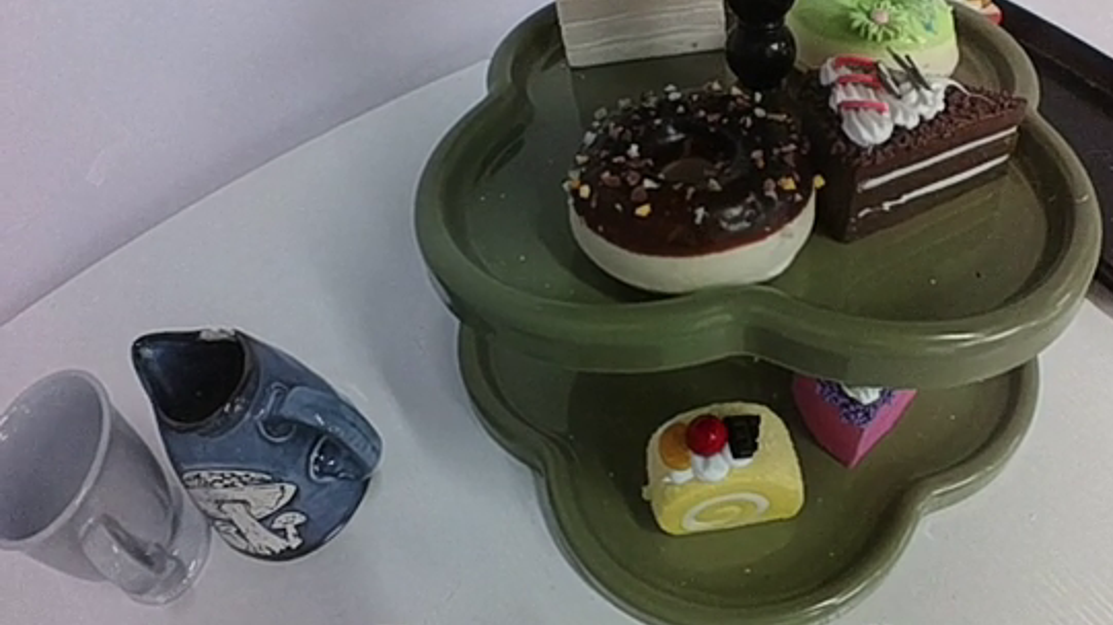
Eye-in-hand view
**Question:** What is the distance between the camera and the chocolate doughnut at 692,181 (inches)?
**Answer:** approximately 6.9 inches

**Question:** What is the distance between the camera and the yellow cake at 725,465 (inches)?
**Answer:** approximately 9.6 inches

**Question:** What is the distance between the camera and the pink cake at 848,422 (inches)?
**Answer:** approximately 10.8 inches

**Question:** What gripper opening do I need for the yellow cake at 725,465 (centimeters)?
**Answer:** approximately 5.7 centimeters

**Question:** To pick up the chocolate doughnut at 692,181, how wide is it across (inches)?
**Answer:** approximately 2.5 inches

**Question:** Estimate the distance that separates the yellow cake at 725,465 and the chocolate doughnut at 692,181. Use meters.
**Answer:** approximately 0.112 meters

